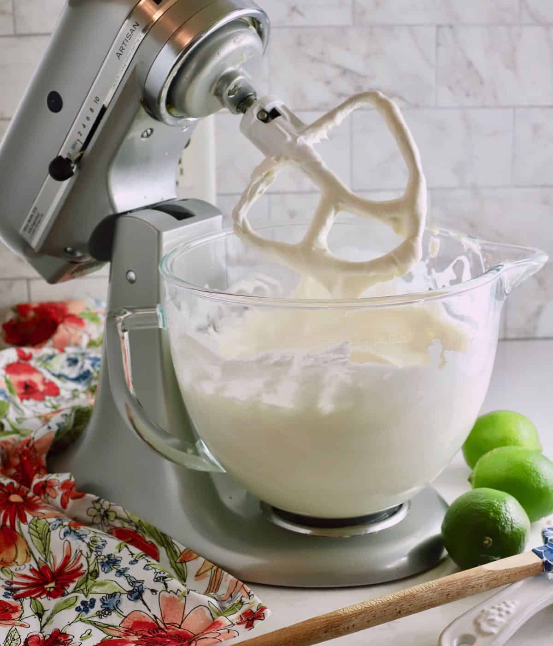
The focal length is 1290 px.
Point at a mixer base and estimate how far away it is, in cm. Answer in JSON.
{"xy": [247, 525], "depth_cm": 89.2}
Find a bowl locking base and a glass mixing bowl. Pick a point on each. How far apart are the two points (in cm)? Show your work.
Bowl locking base: at (337, 522), depth ≈ 87.7 cm
Glass mixing bowl: at (329, 364), depth ≈ 78.8 cm
Difference across the image ≈ 11.2 cm
Depth difference = 87.7 − 78.8 = 8.9 cm
Distance = √(difference across the image² + depth difference²) = √(11.2² + 8.9²) = 14.3 cm
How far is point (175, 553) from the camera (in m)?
0.879
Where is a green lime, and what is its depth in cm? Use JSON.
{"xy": [485, 528], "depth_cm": 83.5}
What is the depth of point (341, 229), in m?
0.951
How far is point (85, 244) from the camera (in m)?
0.938
